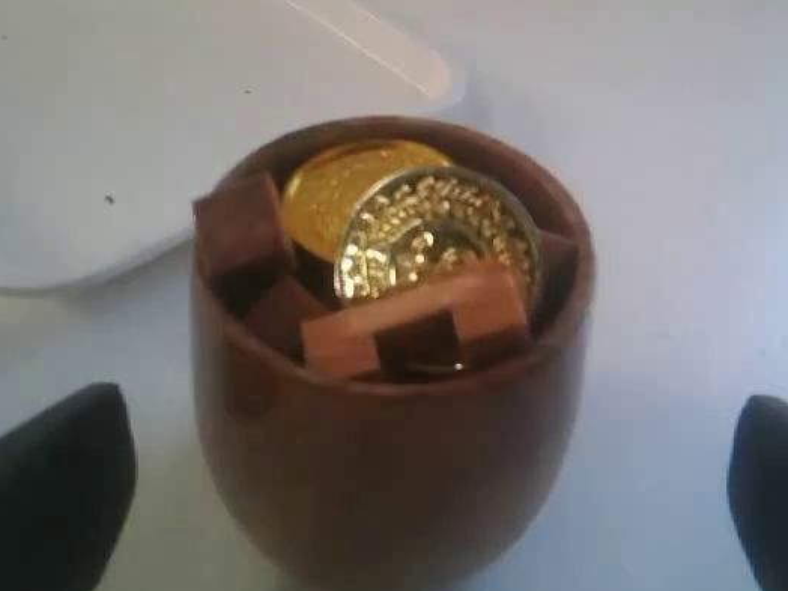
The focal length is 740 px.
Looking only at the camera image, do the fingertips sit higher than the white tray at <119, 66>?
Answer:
no
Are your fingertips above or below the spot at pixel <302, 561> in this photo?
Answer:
above
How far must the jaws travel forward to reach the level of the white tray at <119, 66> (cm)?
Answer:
19.7
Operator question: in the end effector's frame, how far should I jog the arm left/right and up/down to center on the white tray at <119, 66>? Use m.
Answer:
left 0.118 / up 0.046
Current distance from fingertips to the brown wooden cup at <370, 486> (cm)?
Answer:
1.3
